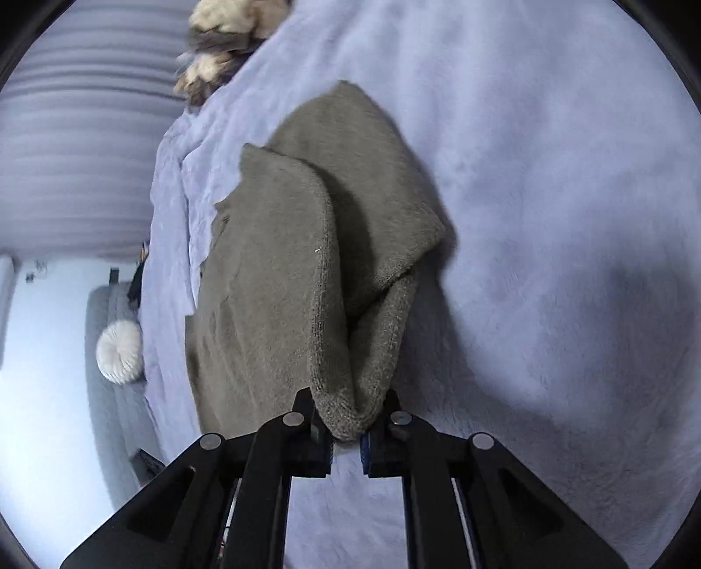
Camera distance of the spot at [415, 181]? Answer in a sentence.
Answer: The spot at [415, 181] is at a depth of 11.4 cm.
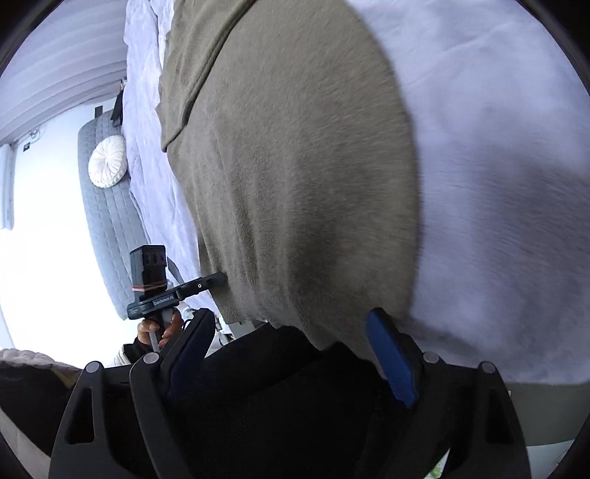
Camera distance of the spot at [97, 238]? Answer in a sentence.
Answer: The spot at [97, 238] is at a depth of 101.5 cm.
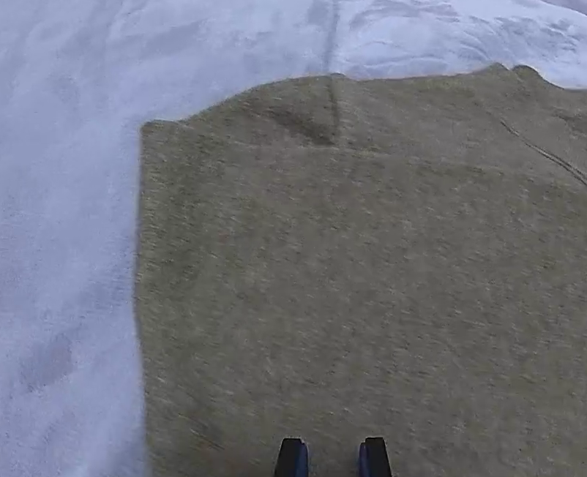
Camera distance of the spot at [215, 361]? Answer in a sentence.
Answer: The spot at [215, 361] is at a depth of 13.5 cm.
